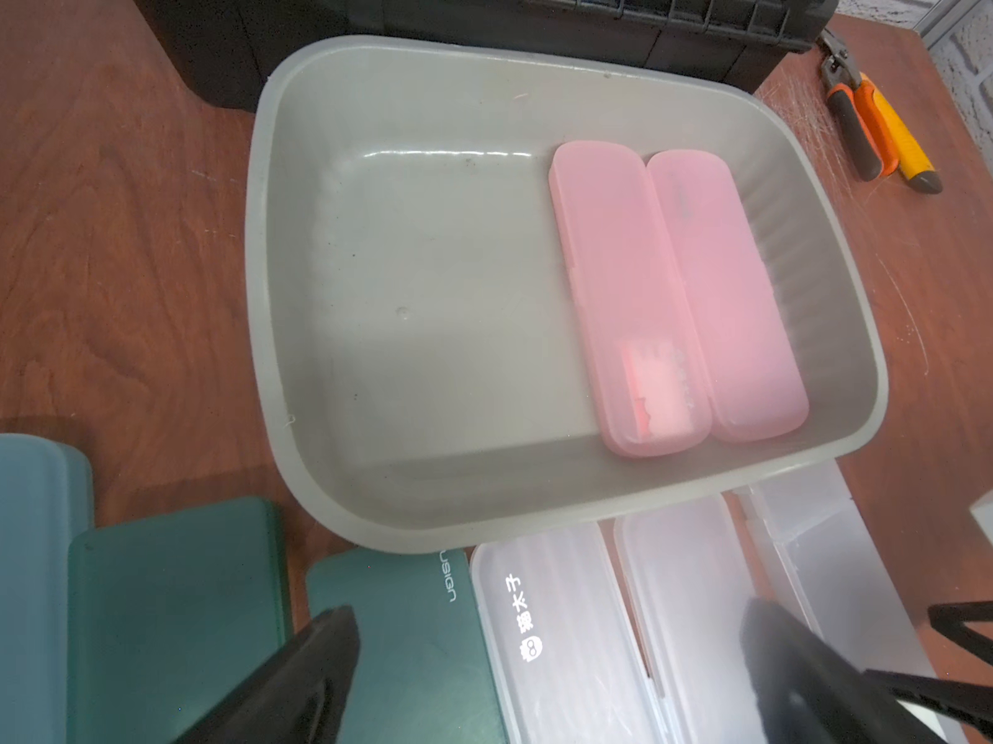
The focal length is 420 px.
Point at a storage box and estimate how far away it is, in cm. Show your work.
Pixel: (436, 442)
Edge pixels: (505, 52), (600, 518)
Apparent size = √((600 − 505)² + (518 − 52)²) = 476 px
Physical size ≈ 25.5 cm
Depth = focal length × physical size / apparent size = 420 × 25.5 / 476 = 22.5 cm
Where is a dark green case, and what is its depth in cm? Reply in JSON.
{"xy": [424, 690], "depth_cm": 18.2}
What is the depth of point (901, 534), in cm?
30.9
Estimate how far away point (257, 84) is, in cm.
24.3
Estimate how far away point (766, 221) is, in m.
0.332
